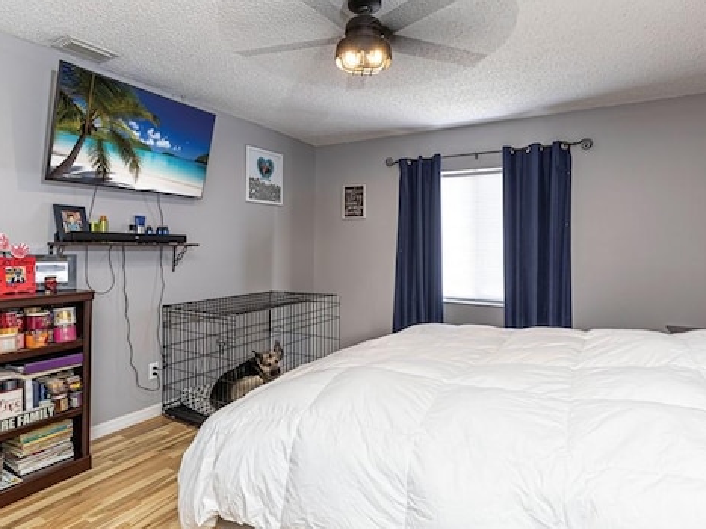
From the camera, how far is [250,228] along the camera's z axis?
4102 millimetres

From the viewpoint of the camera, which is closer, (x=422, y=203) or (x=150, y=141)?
(x=150, y=141)

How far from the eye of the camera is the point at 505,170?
3.88 metres

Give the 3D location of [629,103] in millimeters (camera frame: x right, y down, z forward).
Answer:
(2040, -1196, 3530)

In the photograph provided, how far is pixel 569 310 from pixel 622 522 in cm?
287

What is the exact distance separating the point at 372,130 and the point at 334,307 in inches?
70.8

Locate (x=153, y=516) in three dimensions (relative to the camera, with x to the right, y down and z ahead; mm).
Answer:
(-902, 1131, 2100)

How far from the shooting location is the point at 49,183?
2584mm

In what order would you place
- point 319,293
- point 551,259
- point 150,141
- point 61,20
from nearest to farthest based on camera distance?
1. point 61,20
2. point 150,141
3. point 551,259
4. point 319,293

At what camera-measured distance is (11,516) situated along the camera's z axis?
206 centimetres

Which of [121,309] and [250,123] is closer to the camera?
[121,309]

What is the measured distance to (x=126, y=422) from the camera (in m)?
3.10

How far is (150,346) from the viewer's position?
3261mm

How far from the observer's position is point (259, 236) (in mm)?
4209

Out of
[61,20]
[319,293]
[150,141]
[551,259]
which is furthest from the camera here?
[319,293]

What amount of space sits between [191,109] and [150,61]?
48 centimetres

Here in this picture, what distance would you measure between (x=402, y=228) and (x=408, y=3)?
8.06 feet

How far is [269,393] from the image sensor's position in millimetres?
1554

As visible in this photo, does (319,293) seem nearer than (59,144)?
No

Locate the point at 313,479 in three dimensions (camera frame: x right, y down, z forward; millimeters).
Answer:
(-112, 596, 1313)

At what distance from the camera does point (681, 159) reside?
341 centimetres

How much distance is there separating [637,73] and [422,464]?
9.50ft

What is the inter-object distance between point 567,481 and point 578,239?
301cm
